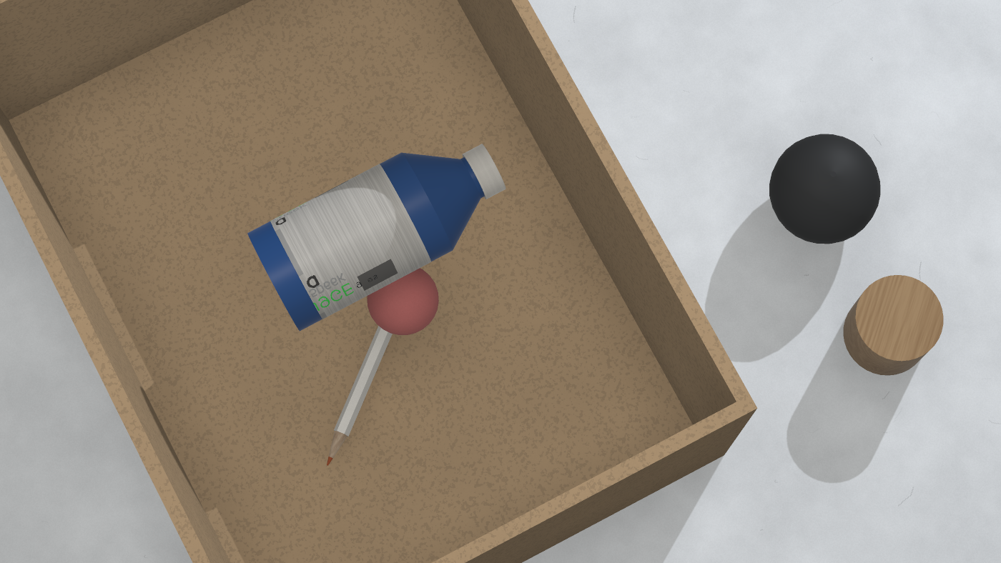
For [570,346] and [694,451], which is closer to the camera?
[694,451]

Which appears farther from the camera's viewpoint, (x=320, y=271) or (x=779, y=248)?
(x=779, y=248)

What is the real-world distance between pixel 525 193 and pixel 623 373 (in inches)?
5.01

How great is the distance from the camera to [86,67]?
136.5 cm

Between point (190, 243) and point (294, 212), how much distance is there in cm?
11.3

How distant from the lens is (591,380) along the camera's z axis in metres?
1.346

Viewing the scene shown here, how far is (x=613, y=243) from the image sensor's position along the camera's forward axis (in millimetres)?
1295

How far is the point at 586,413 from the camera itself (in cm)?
134.1

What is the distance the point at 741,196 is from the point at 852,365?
0.409ft

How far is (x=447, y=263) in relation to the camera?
1361 millimetres

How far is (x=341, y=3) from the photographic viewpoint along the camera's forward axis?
1.399m

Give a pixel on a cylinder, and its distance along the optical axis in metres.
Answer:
(893,325), 1.310 metres

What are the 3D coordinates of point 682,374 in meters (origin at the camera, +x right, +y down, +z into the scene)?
(0.106, 0.054, 1.288)

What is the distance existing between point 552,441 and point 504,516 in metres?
0.054

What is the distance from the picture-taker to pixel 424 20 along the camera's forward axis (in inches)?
54.99

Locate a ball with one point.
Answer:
(824, 188)

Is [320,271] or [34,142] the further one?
[34,142]

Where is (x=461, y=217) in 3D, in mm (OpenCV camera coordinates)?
(-23, -37, 1282)

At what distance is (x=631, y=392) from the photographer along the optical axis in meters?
1.344
